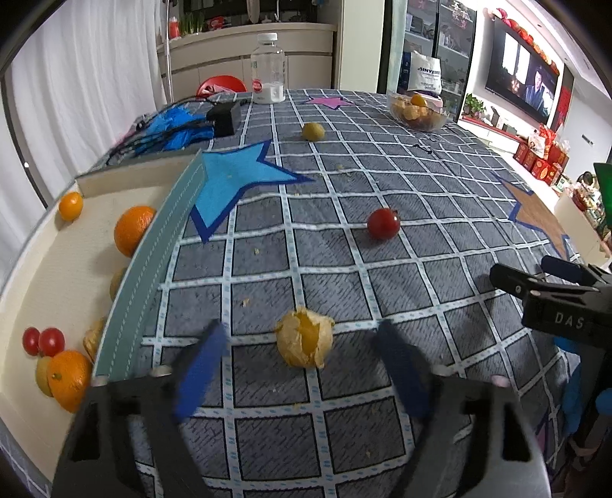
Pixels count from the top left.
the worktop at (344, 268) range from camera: 0.146 meters
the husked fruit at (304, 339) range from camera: 0.094 meters
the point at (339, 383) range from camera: 0.102 meters
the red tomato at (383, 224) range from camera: 0.149 meters
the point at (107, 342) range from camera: 0.078 meters
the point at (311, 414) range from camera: 0.093 meters
